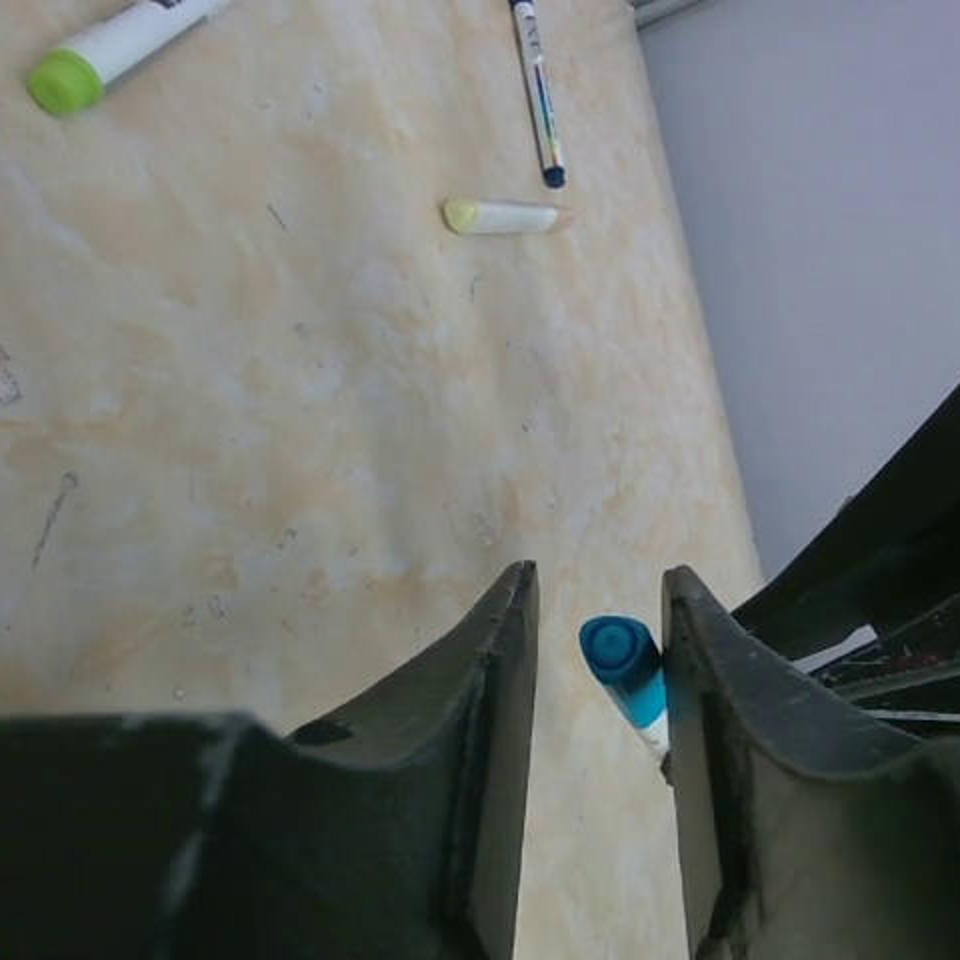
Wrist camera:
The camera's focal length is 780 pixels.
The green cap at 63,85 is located 14.0cm from the end effector's fingertips.
